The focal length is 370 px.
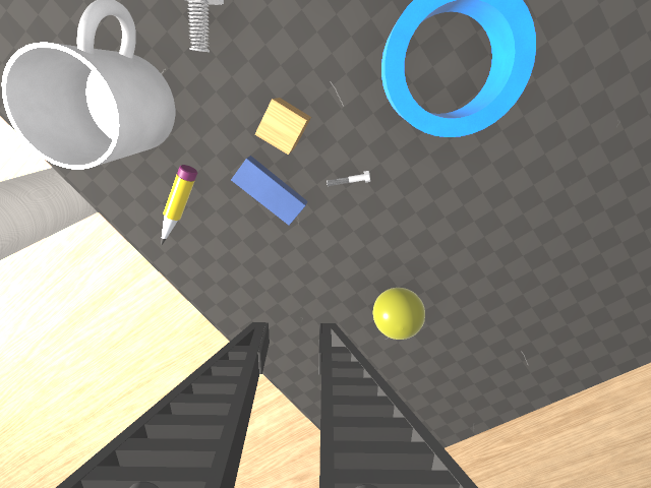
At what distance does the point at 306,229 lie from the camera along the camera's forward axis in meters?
0.374

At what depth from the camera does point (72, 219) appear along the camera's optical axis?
55.3 cm

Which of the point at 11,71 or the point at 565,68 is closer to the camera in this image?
the point at 11,71

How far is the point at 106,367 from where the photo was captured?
5.138 feet

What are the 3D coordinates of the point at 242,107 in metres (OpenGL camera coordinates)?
(-0.075, 0.123, -0.331)

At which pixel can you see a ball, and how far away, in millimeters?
(399,313), 348 millimeters

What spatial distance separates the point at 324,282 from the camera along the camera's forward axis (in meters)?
0.396

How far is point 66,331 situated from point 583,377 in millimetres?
1750

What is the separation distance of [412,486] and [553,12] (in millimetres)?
348

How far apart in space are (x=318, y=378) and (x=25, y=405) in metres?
1.956

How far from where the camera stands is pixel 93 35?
252mm

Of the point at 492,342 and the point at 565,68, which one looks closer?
the point at 565,68

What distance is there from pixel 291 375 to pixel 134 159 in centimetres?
30.0

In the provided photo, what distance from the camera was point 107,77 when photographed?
0.253m

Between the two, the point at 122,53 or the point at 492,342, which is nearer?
the point at 122,53

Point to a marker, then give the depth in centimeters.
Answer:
[178,198], 35.4 centimeters

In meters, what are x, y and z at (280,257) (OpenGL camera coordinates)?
(-0.048, -0.015, -0.389)

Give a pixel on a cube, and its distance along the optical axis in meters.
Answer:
(283,125), 0.303 meters

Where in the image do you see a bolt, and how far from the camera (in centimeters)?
(350, 179), 34.2 centimeters

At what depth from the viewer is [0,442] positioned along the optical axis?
72.17 inches

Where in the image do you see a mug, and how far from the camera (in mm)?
[78, 102], 327 mm

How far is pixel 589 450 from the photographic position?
1.522 metres

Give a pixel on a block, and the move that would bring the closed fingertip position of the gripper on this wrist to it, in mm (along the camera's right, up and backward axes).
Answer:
(269, 190), offset (-42, 81, -218)
